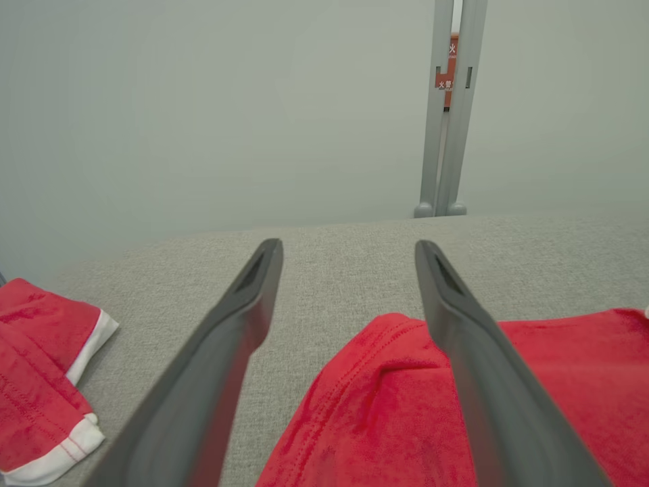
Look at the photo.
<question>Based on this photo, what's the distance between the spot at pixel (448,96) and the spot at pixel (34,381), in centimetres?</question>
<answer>64.2</answer>
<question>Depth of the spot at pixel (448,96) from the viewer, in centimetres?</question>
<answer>57.0</answer>
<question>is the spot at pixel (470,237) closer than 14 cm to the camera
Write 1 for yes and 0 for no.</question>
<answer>0</answer>
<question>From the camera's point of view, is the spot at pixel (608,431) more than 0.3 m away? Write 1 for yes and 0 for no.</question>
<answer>0</answer>
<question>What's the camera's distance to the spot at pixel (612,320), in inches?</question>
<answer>8.5</answer>
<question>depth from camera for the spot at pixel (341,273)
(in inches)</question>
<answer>11.5</answer>
